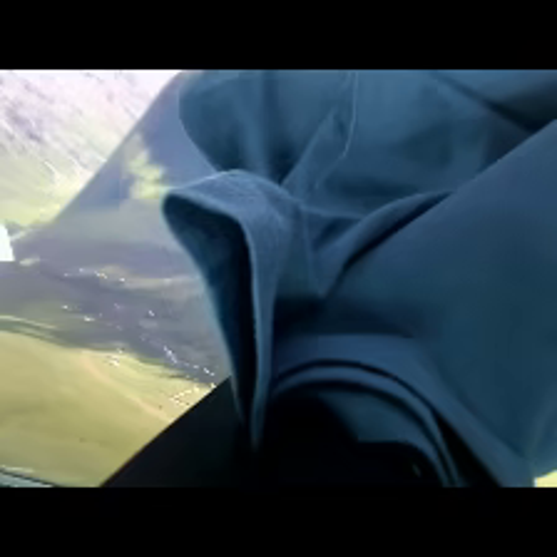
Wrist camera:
How far is pixel (93,200) from me, looking through this camera?
A. 249 millimeters
B. 406 millimeters
C. 662 millimeters
Answer: B
If I drew a straight line from pixel (157,458) to pixel (123,202), how long would it be?
A. 309 millimeters
B. 513 millimeters
Answer: A
Could you estimate how far pixel (123,202) is from the camera?
A. 393 millimeters
B. 624 millimeters
Answer: A
